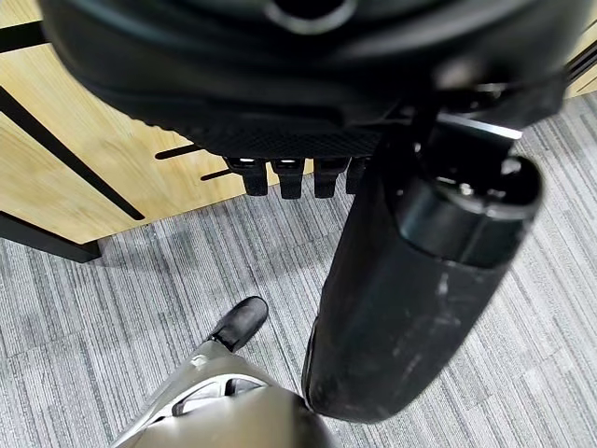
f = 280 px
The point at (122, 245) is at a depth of 0.621 m.
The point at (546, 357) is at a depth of 0.711 m.
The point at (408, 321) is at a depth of 0.062 m.
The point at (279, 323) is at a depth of 0.630 m.
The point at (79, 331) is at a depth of 0.573 m.
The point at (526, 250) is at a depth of 0.780 m.
